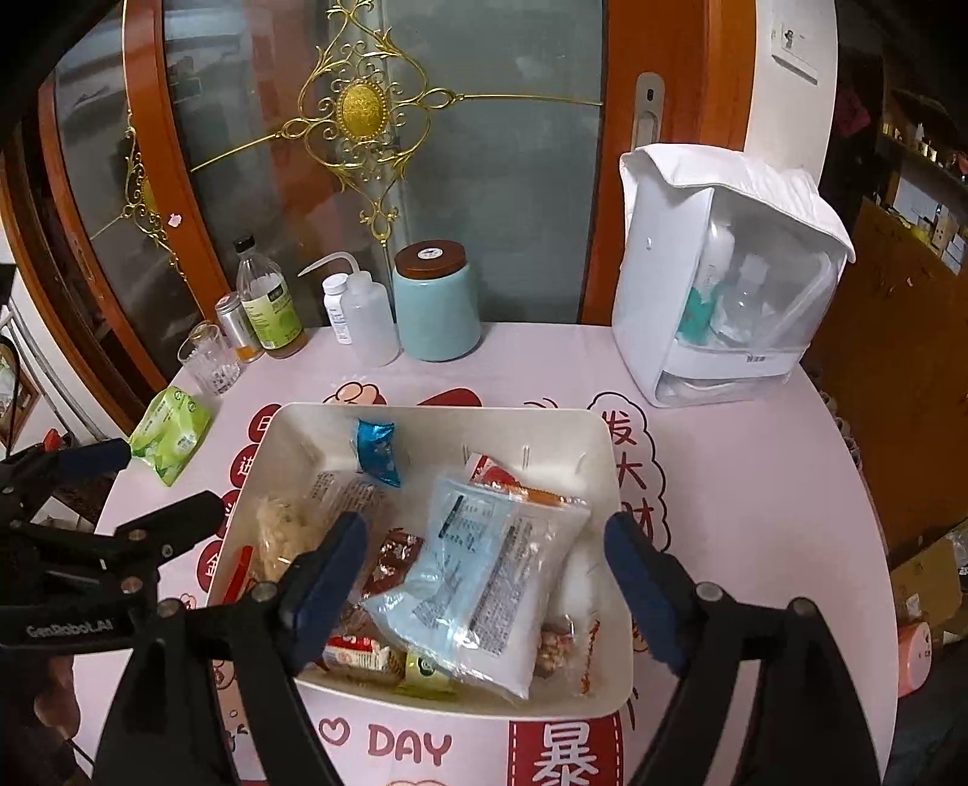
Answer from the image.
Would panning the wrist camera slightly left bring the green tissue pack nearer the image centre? yes
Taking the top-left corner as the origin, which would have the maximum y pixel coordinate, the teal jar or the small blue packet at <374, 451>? the small blue packet
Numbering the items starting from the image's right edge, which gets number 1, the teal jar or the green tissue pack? the teal jar
